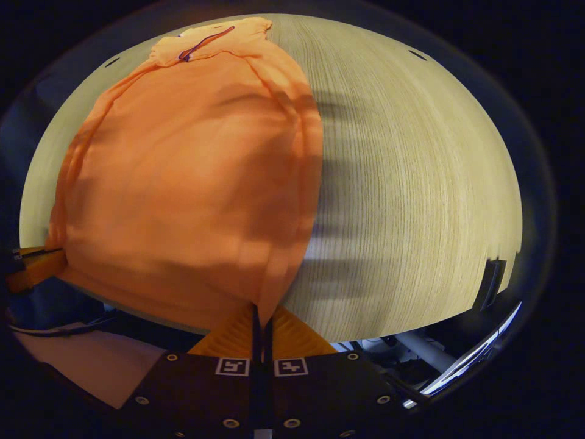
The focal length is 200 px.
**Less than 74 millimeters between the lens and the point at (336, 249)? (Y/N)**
N

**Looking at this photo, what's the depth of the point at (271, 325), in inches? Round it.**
~4 inches

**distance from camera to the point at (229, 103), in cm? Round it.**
~14 centimeters

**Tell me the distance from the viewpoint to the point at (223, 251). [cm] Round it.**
~12 centimeters

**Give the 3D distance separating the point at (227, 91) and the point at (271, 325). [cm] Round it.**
~22 centimeters

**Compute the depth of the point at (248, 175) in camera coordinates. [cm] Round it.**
~13 centimeters

